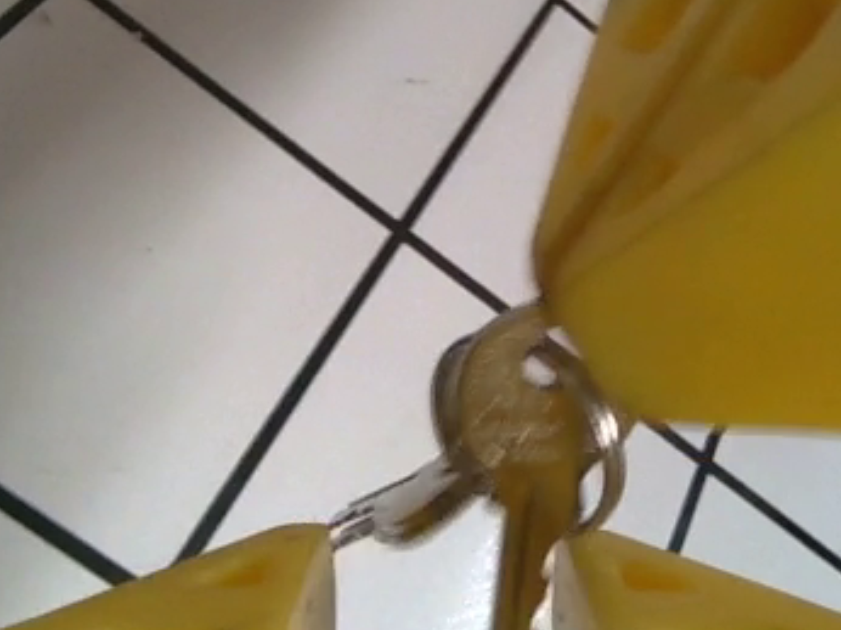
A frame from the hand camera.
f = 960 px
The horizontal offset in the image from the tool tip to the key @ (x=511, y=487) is 0.007m right.
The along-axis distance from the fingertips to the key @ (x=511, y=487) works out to 0.006m.
